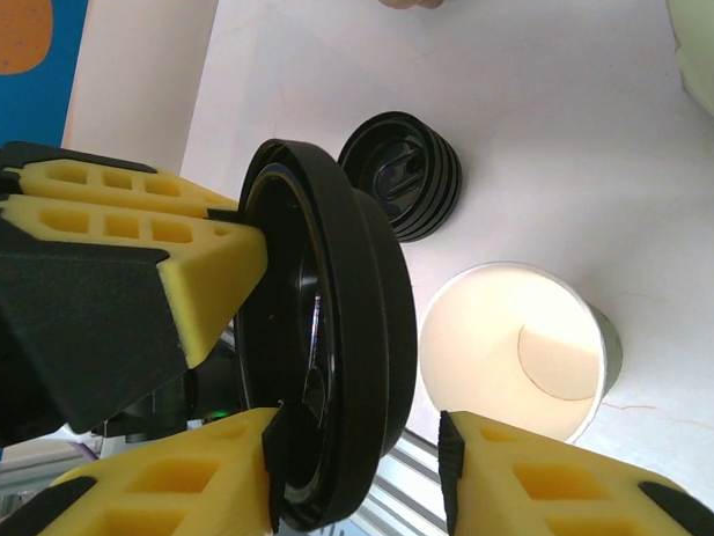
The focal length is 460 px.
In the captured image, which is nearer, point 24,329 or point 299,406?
point 24,329

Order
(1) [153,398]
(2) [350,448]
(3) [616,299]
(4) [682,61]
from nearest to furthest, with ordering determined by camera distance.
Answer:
(2) [350,448] < (4) [682,61] < (3) [616,299] < (1) [153,398]

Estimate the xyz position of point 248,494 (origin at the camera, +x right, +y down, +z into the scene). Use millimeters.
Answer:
(-16, 33, 66)

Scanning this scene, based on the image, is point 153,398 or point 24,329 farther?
point 153,398

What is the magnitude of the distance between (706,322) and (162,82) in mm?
709

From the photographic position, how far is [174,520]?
0.187ft

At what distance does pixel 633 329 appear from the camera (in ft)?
0.87

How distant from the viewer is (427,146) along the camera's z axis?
30.6cm

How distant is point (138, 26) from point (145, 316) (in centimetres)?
67.7

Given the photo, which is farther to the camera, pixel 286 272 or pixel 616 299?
pixel 616 299

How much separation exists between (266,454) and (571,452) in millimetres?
50

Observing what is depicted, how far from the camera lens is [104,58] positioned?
60.7cm

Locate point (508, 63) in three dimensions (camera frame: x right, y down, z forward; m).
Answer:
(0.111, -0.151, 0.332)

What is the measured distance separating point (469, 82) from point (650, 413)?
0.850ft

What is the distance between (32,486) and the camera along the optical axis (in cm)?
64.9

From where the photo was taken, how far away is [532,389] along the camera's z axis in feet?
0.98

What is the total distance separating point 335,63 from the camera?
17.83 inches

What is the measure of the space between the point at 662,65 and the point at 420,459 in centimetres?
30.8

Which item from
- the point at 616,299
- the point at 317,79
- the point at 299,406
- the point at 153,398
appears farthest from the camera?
the point at 317,79

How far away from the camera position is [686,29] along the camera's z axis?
0.19 m

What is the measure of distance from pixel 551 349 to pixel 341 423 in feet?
0.82

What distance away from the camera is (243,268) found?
128 mm

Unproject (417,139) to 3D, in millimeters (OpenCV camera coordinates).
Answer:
(43, -92, 326)
